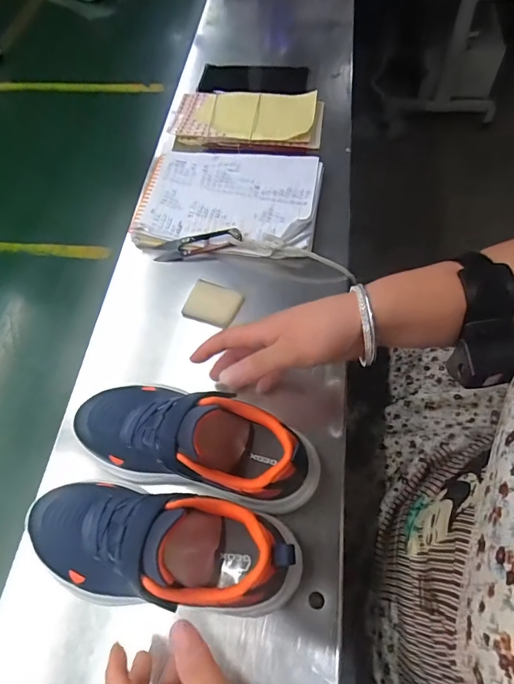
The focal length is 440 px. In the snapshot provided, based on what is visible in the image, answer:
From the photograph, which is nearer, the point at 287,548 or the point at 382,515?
the point at 287,548

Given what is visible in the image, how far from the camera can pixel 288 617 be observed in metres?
0.326

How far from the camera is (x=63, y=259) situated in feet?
1.818

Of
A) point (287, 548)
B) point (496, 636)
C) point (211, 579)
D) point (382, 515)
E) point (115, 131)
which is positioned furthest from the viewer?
point (115, 131)

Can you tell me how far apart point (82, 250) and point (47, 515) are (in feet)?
1.108

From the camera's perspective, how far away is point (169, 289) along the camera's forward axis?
48.4cm

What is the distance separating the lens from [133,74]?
102.1 centimetres

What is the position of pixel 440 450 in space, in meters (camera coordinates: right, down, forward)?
(0.191, 0.113, 0.454)

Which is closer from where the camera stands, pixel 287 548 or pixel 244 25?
pixel 287 548

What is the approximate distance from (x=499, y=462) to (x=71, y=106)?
839 millimetres

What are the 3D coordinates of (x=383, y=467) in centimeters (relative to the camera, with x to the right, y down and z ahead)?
(14.1, 14.0, 48.6)

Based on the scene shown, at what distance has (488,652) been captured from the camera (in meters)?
0.163

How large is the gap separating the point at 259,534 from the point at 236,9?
896mm

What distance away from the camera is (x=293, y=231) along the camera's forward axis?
0.479m

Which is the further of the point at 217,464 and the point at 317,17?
the point at 317,17

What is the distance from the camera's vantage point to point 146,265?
503 millimetres

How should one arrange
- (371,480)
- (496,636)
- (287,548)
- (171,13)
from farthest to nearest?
(171,13)
(371,480)
(287,548)
(496,636)

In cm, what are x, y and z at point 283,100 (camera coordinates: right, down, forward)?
(3.8, -34.1, 61.6)

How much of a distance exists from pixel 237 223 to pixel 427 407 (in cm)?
30.7

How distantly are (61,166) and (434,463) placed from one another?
817 millimetres

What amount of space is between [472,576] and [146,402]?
10.36 inches

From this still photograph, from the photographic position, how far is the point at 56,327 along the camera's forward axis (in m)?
0.519

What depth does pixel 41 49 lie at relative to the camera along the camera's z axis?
1008 millimetres
